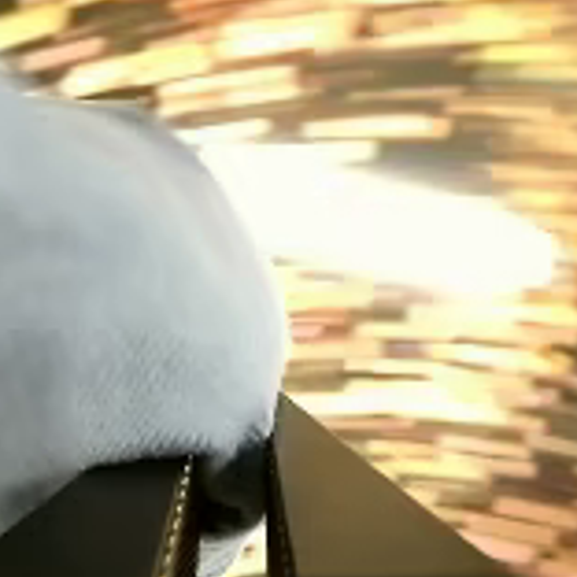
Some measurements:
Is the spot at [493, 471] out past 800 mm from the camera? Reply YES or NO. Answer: NO.
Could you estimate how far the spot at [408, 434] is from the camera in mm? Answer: About 434 mm.
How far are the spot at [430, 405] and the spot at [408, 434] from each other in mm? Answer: About 18 mm.
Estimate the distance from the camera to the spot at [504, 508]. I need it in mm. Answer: About 449 mm.
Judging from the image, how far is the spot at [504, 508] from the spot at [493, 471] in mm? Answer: About 19 mm.
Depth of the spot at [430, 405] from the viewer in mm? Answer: About 438 mm.
